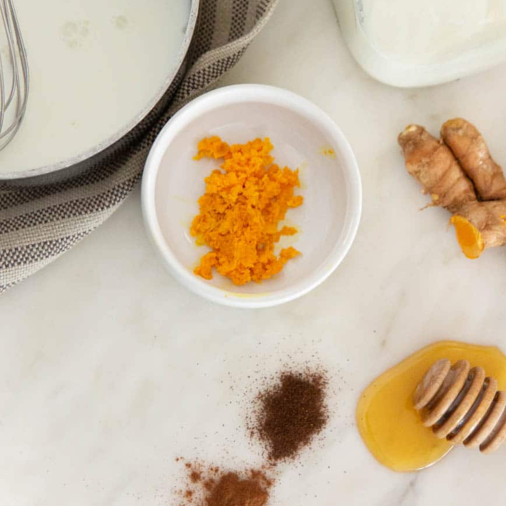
Before the grasp: does the white ceramic bowl at (292, 151) fit within a 20 centimetres grip aperture?
Answer:
yep
Let me know the length of the honey puddle at (401, 415).
Answer:
7.0 centimetres
Checking: how far is the white ceramic bowl at (292, 151) from my camera right now?
Answer:
52.1 centimetres
